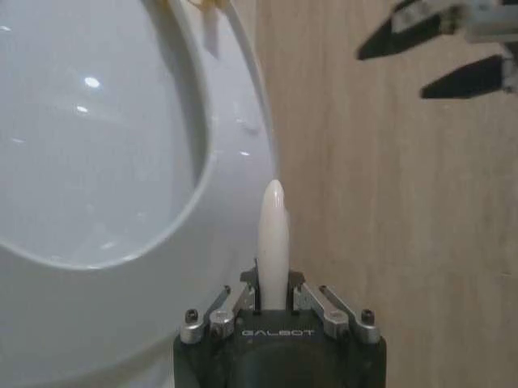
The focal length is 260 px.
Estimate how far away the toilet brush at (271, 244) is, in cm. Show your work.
Actual size ≈ 2.0 cm
Opposite edges: (258, 244), (289, 244)
Size in the image = 289 − 258 = 31 px
Depth = focal length × actual size ÷ size in the image = 260 × 2.0 ÷ 31 = 16.8 cm
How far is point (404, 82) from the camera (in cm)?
52.8
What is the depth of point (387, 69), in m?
0.559
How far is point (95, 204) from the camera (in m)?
0.238
